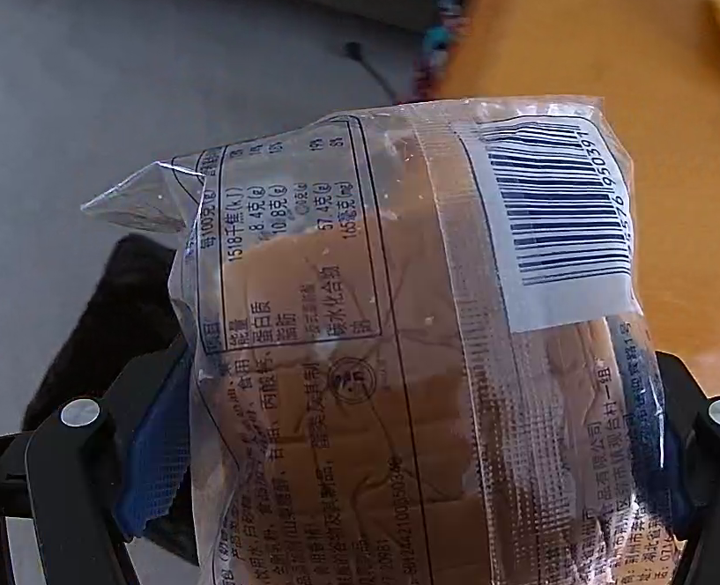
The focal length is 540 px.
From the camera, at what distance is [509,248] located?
7.5cm

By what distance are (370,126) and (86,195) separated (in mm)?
1058

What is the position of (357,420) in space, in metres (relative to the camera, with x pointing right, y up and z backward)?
(-0.001, -0.018, -0.074)

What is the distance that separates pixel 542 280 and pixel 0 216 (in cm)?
119.1

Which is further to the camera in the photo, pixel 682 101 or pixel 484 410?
pixel 682 101

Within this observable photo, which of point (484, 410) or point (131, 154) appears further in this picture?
point (131, 154)

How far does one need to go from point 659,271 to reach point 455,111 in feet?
0.491

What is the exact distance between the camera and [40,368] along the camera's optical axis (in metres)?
0.860

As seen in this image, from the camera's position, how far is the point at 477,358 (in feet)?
0.239

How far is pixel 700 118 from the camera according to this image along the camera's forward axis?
21.8 cm

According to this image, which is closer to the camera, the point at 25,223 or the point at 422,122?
the point at 422,122

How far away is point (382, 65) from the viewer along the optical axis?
1077mm

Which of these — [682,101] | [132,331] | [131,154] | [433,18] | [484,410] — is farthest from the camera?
[131,154]

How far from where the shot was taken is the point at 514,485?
72mm

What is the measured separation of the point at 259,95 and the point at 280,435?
3.545 feet

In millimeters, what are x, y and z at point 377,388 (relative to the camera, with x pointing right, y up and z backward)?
(2, -13, -73)

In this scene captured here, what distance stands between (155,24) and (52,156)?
16.21 inches

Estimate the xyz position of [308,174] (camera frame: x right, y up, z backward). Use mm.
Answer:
(-8, 17, -79)

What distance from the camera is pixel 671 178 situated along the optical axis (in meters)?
0.208

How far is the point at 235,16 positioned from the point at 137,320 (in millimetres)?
775

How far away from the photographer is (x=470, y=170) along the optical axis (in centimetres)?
7.8

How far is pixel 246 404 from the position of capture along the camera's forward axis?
2.97 inches

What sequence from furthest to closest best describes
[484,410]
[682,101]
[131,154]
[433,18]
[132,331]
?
[131,154] → [433,18] → [132,331] → [682,101] → [484,410]
